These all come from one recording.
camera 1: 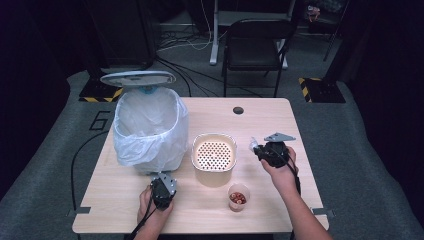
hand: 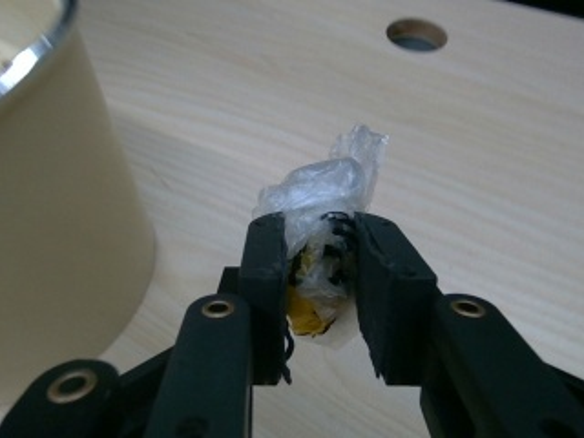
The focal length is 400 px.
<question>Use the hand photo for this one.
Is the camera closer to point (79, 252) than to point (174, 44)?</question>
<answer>Yes.</answer>
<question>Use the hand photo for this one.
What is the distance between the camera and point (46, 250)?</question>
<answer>12.8 cm.</answer>
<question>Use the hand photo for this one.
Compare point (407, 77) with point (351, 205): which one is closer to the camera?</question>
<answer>Point (351, 205).</answer>
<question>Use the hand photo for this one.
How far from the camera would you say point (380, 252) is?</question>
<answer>8.6 cm.</answer>
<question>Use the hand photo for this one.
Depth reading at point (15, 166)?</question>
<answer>10.4 cm.</answer>
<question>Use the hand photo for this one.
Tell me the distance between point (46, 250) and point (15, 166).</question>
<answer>3.5 cm.</answer>
